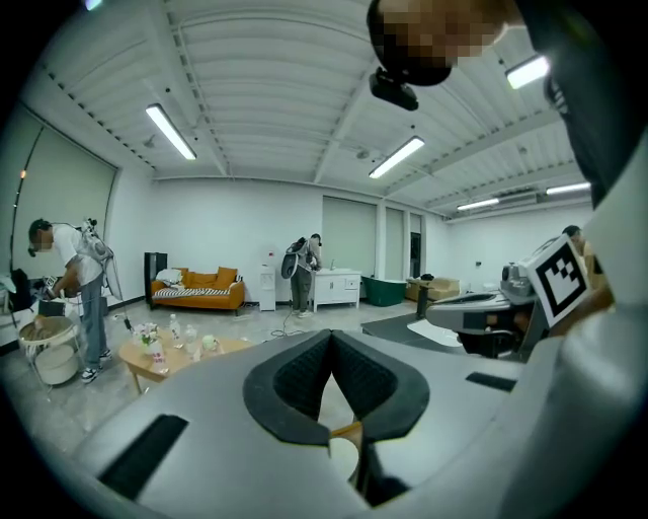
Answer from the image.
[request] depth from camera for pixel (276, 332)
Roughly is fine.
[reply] 6 feet
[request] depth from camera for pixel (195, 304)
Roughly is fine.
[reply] 7 feet
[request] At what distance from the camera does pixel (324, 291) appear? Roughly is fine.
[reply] 9 feet
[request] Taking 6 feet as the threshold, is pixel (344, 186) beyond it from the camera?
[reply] yes
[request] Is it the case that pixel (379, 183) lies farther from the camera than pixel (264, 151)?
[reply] yes
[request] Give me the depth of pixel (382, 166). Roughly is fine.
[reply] 7 feet
